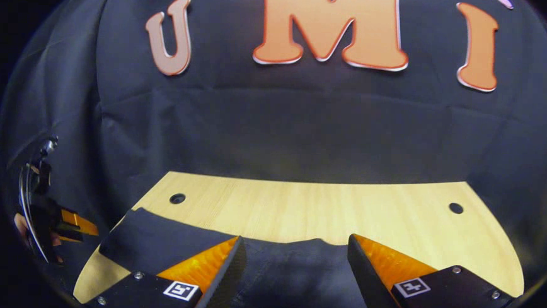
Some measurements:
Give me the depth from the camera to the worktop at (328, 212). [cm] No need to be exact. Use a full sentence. The camera sees the worktop at (328, 212) at a depth of 50 cm.
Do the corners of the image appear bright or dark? The corners of the image appear dark.
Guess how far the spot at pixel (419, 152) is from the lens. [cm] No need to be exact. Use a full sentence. The camera is separated from the spot at pixel (419, 152) by 49 cm.
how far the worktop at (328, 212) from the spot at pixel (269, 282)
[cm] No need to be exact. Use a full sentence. A straight line from the worktop at (328, 212) to the spot at pixel (269, 282) would be 27 cm long.
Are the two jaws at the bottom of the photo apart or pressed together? The two jaws are apart, with a clear gap between them.
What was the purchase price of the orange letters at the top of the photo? The price of the letters cannot be determined from the photo.
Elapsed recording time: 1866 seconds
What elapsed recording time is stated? 1866 seconds
